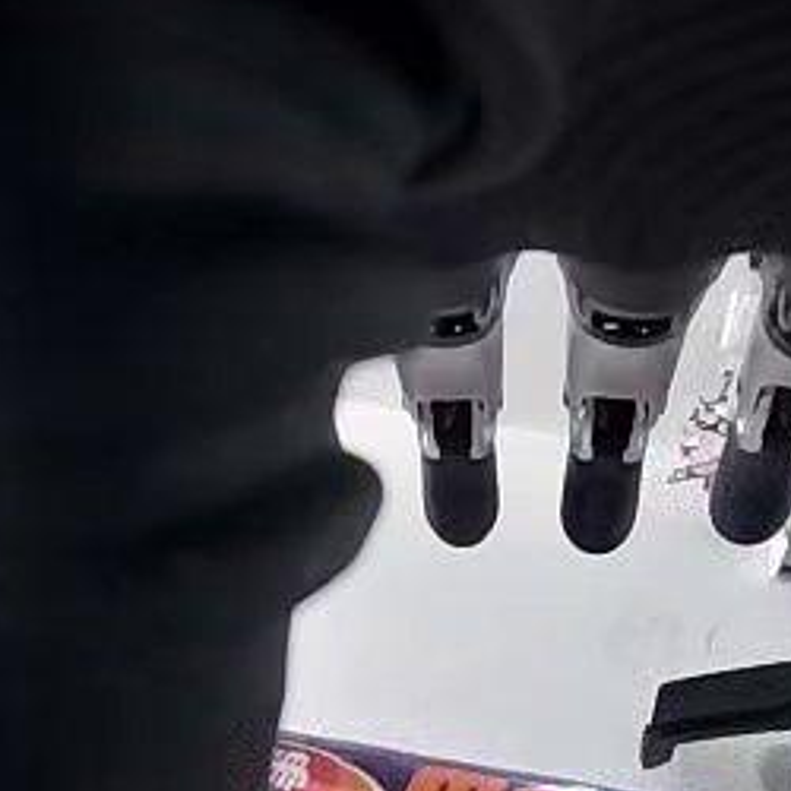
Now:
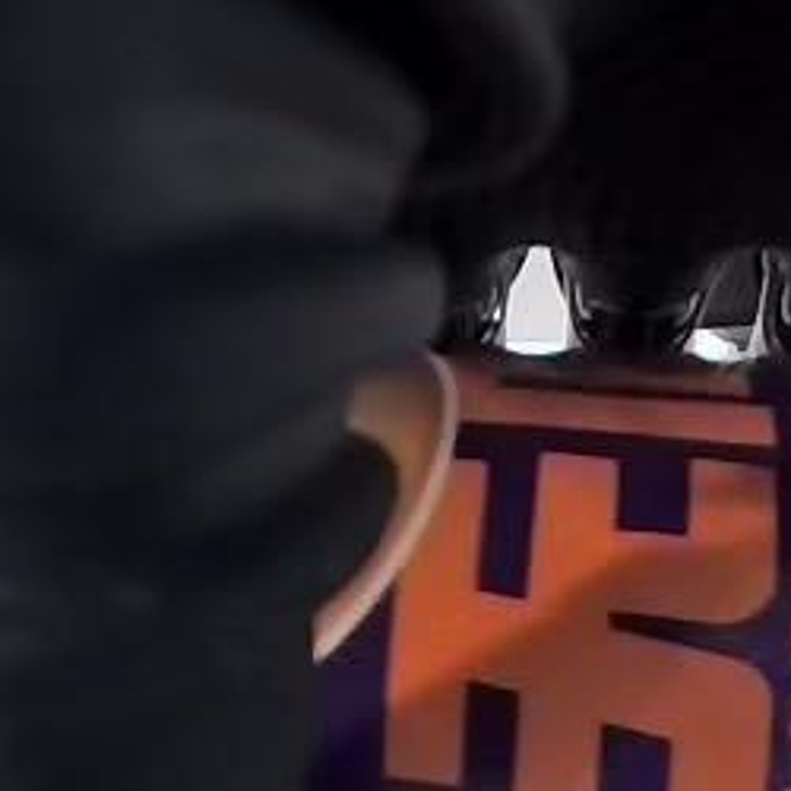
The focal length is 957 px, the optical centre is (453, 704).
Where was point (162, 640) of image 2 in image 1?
on the gripper
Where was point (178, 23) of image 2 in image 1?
on the gripper
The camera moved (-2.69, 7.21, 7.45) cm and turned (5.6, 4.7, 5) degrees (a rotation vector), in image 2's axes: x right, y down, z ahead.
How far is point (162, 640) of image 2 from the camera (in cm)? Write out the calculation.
Same point in image 1: it moves with the camera, so can't triangulate
Estimated depth ≈ 5.3 cm
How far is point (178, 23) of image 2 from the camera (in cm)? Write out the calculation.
Same point in image 1: it moves with the camera, so can't triangulate
Estimated depth ≈ 3.9 cm
